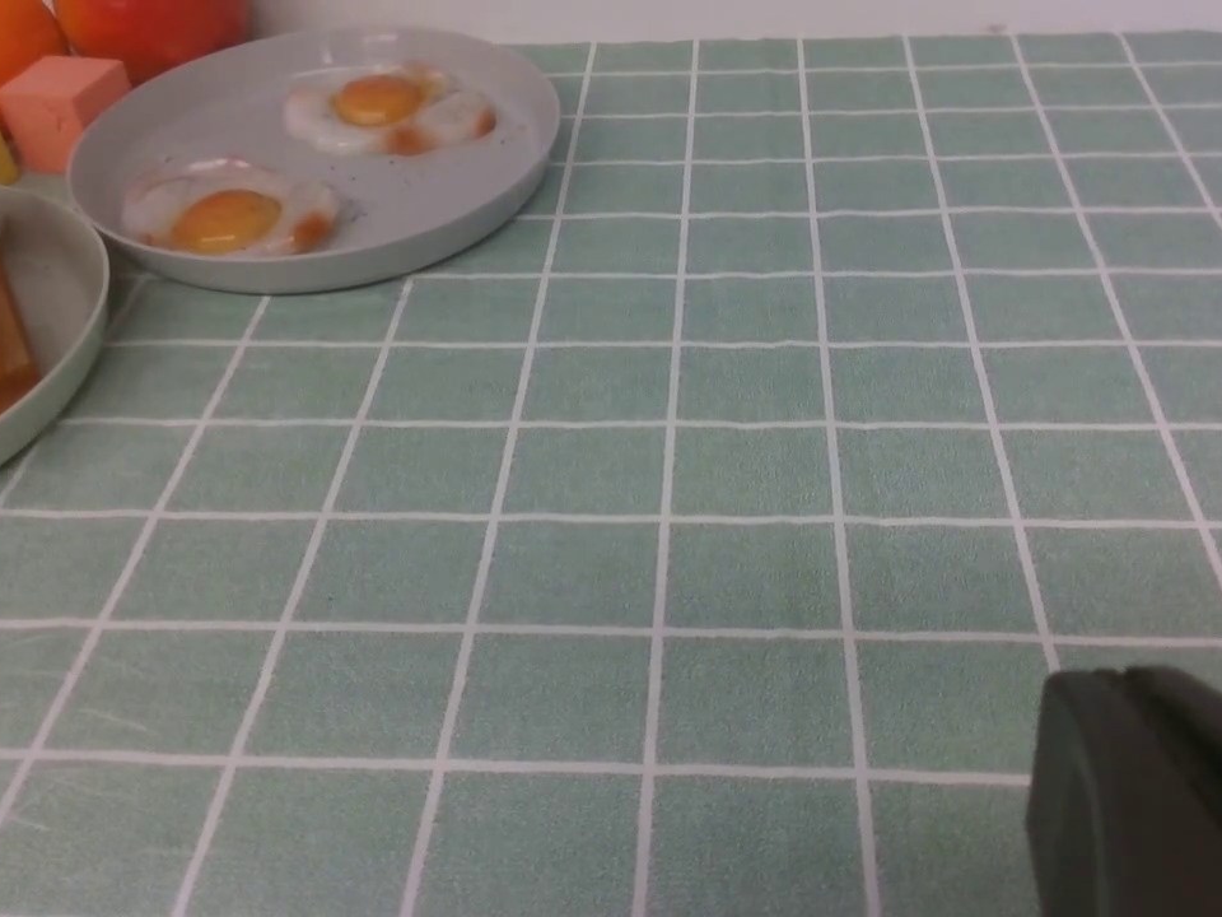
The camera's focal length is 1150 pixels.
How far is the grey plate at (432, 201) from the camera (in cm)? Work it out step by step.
True size ~ 18.7 cm
Edges: (69, 188), (555, 135)
Apparent size = sqrt((555 - 69)**2 + (188 - 135)**2) = 489 px
Depth = focal length * true size / apparent size = 1150 * 18.7 / 489 = 44.0 cm
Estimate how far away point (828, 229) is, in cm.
43.0
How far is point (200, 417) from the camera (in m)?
0.370
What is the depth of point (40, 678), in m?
0.296
